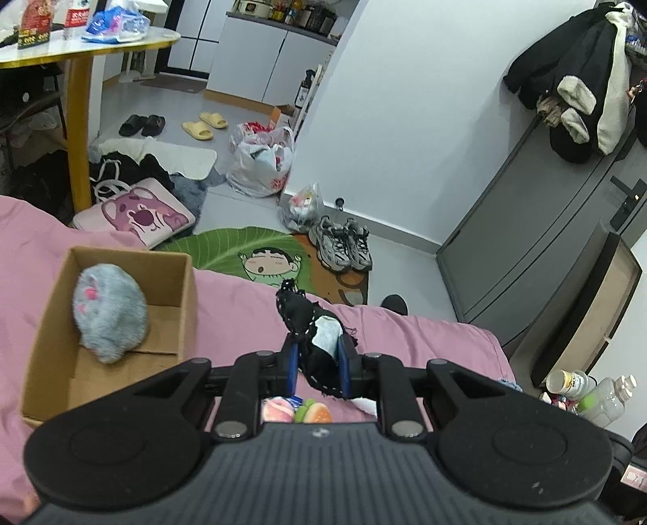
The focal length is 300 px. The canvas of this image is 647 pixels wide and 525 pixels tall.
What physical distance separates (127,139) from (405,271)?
5.208 feet

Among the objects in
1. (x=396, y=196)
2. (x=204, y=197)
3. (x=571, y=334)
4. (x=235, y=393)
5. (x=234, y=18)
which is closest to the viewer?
(x=235, y=393)

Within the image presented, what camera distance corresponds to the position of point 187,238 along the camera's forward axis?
1.015 meters

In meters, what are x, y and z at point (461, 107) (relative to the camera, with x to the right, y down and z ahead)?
(0.592, -0.674, 1.012)

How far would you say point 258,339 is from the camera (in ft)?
1.223

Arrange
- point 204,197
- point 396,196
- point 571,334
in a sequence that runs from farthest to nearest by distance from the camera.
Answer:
point 396,196
point 204,197
point 571,334

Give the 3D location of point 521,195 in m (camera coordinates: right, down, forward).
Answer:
(0.882, -0.325, 1.064)

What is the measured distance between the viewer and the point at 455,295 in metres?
1.377

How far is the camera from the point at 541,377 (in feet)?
1.764

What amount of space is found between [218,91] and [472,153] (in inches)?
74.75

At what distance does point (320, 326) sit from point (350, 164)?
121.7 cm

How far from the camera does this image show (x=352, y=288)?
117.1 centimetres

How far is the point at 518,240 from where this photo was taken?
1.053 metres

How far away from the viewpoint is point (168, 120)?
1565mm

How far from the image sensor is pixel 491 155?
115.5 cm

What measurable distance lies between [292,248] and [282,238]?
0.210 feet

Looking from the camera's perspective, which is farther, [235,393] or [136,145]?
[136,145]

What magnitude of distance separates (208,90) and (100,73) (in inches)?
44.52

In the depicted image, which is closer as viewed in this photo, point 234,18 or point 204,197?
point 204,197

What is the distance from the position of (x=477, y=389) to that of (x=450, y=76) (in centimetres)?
125.2

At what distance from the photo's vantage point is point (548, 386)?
1.757 feet

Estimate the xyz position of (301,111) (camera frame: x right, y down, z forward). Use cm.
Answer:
(-8.2, -76.2, 130.4)

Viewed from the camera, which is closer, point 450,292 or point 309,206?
point 309,206
